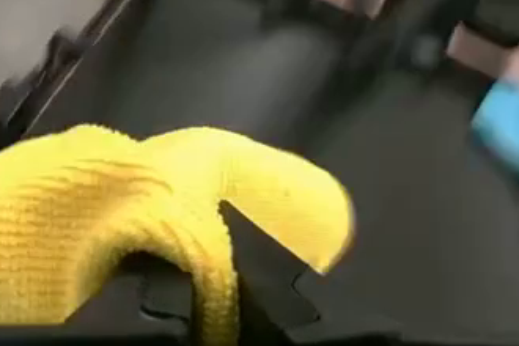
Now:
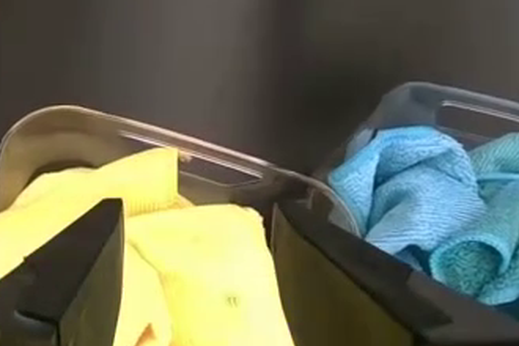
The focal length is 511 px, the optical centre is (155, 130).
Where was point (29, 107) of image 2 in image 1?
hidden
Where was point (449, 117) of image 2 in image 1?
out of view
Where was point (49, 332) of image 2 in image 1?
on the gripper
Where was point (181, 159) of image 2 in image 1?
out of view
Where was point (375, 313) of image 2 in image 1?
on the gripper
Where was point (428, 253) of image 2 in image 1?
out of view
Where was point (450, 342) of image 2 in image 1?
on the gripper
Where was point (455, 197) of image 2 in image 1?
out of view
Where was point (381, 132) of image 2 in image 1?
out of view
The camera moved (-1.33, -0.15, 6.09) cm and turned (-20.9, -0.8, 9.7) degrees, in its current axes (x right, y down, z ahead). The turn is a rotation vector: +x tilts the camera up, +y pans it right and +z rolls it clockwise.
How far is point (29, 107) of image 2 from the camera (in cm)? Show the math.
Match in image 1: hidden, so can't triangulate
Estimated depth ≈ 34.7 cm
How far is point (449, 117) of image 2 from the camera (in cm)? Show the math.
Match in image 1: out of view, so can't triangulate
Estimated depth ≈ 29.2 cm
